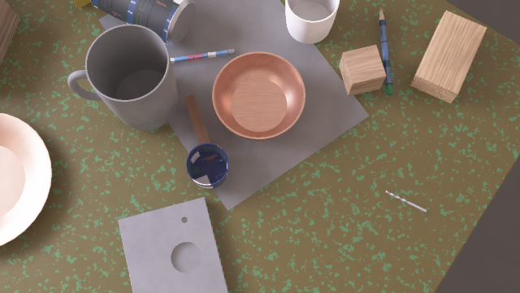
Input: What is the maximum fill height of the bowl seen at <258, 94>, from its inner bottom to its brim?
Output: About 37 millimetres.
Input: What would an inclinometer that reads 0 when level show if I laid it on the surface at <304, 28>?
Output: About 88 deg.
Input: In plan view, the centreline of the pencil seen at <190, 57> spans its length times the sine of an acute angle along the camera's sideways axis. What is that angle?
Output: About 82 deg.
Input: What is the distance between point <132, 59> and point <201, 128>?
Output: About 121 millimetres.
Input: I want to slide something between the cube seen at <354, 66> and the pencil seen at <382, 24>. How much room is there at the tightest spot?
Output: About 7 millimetres.
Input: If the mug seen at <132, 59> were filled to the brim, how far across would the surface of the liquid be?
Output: About 88 millimetres.
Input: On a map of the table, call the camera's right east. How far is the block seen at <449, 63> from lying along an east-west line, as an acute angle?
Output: About 64 deg.
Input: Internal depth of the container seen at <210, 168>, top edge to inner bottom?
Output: About 30 millimetres.
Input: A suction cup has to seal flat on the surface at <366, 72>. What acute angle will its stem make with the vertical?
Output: About 0 deg.
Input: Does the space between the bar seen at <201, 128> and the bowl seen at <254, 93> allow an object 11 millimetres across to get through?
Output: Yep.
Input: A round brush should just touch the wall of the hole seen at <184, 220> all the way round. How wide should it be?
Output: About 7 millimetres.
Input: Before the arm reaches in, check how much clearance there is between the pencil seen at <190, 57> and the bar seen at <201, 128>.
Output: About 54 millimetres.
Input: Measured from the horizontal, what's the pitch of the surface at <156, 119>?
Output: About 86 deg.
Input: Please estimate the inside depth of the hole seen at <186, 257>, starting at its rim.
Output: About 4 millimetres.
